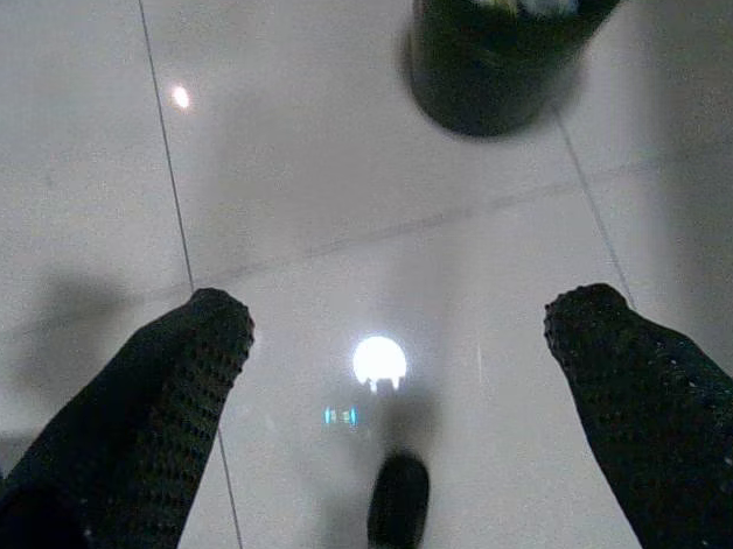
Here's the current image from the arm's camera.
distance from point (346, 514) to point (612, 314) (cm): 58
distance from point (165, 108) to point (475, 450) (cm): 65
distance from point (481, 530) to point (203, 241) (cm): 52
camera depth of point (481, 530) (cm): 57
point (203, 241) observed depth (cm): 66
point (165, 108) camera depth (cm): 70
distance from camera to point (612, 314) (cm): 8
